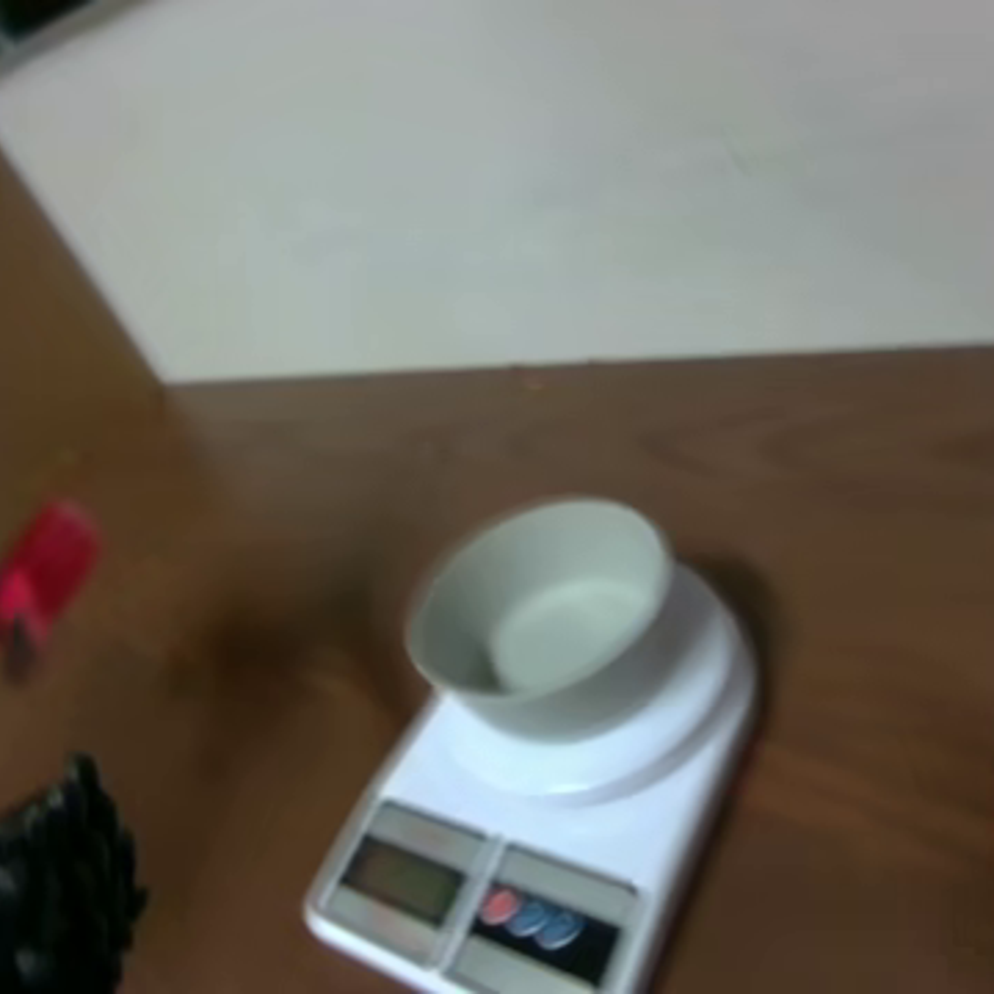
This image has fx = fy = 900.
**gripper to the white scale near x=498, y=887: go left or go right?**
I'm going with left.

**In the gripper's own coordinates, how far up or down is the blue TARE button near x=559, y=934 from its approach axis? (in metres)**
Move 0.219 m down.

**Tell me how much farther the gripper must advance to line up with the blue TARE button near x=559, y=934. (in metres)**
0.164 m more.

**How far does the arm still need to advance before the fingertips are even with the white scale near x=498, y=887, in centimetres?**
18.9 cm ahead.

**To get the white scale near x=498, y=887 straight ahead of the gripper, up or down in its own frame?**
Shift down.

